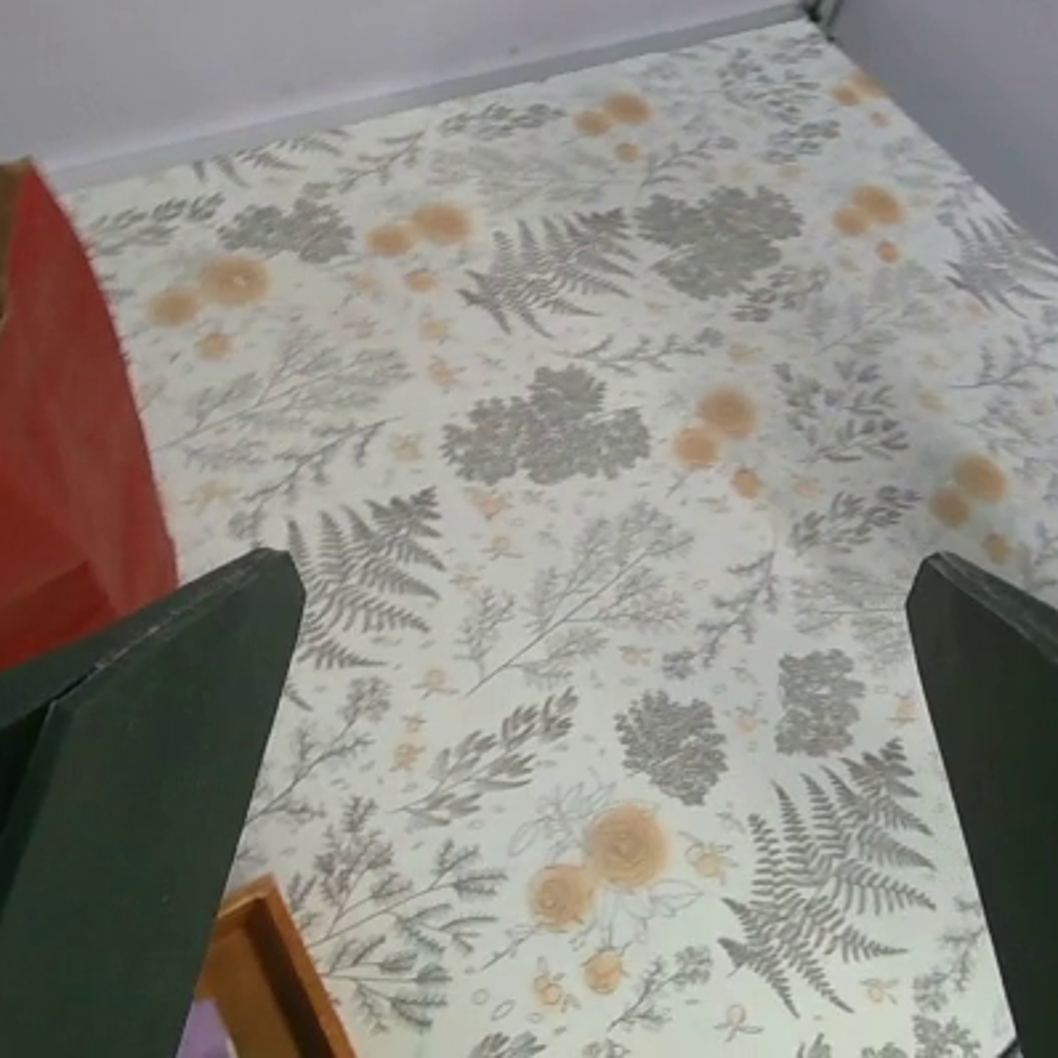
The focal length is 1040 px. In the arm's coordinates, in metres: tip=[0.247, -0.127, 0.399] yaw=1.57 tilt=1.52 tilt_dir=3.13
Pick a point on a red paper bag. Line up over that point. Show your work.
Red paper bag: pixel (25, 540)
Where the gripper would land: (397, 990)
Offset right in the image: about -0.136 m
Offset up in the image: about 0.082 m
Image right, in the arm's axes = (cos(yaw), sin(yaw)) = (cos(1.57), sin(1.57)) = (0.001, 1.000)
Image up, in the arm's axes = (-sin(yaw), cos(yaw)) = (-1.000, 0.001)
Move = offset right * image right + offset up * image up = -0.136 * (0.001, 1.000) + 0.082 * (-1.000, 0.001) = (-0.082, -0.136) m
Goal = tip + move = (0.247, -0.127) + (-0.082, -0.136) = (0.165, -0.263) m
Length of the move = sqrt((-0.082)^2 + (-0.136)^2) = 0.159 m
Lined up before moving (within 0.02 m)? 0.159 >= 0.02, so no
